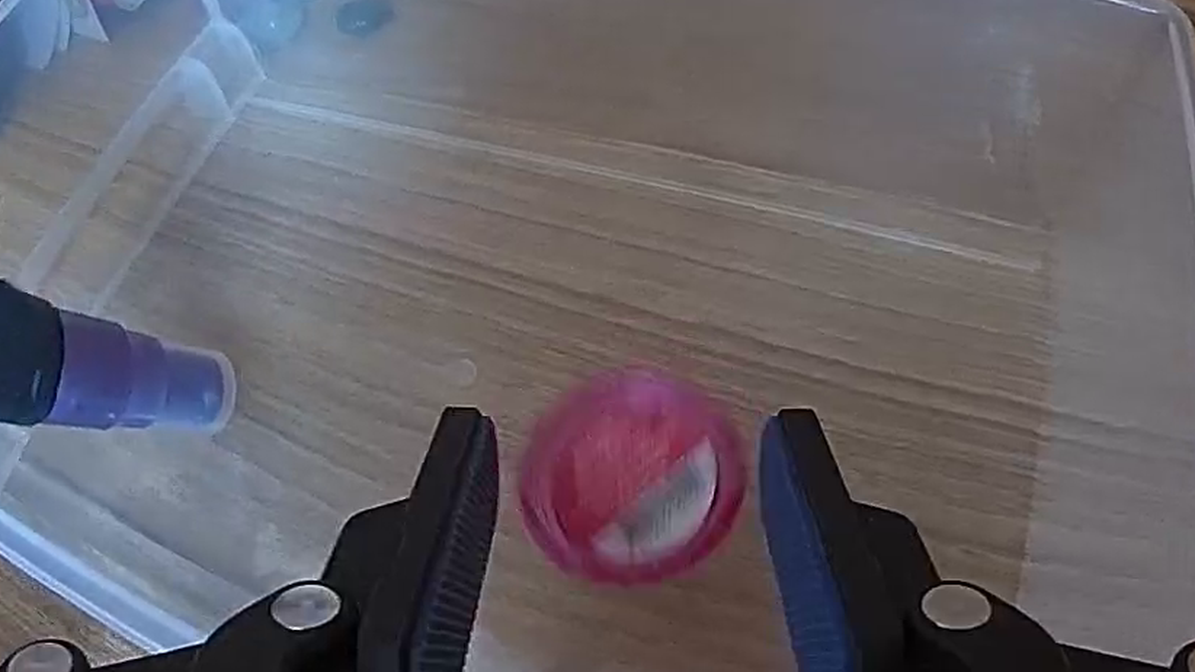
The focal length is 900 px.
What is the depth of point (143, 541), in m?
0.172
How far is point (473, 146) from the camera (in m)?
0.235
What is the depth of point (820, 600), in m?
0.081
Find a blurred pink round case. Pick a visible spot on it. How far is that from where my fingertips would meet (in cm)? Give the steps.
Where the fingertips would meet: at (630, 466), depth ≈ 12.9 cm
Blurred pink round case: at (630, 490), depth ≈ 16.6 cm
Forward = object depth - fingertip depth = 16.6 - 12.9 = 3.7 cm
Right of the fingertips ≈ 0.0 cm
Down from the fingertips ≈ 1.5 cm
Straight-line distance = √(forward² + right² + down²) = √(3.7² + 0.0² + 1.5²) = 4.0 cm
